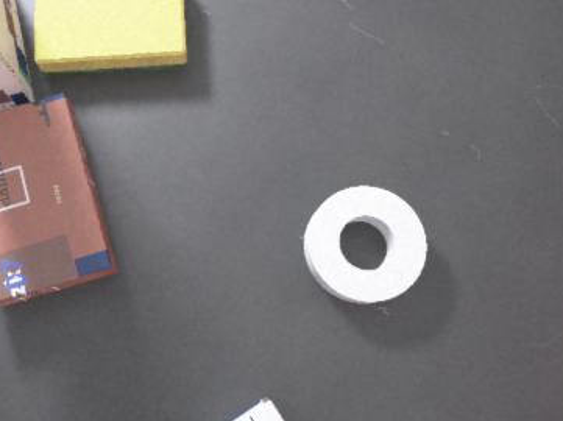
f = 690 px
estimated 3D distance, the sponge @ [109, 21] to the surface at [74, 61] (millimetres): 34
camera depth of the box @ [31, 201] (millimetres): 387
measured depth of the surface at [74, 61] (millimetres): 412
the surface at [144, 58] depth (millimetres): 419
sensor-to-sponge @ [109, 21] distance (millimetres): 417
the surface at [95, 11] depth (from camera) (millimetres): 417
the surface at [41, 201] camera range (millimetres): 388
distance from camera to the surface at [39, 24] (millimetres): 412
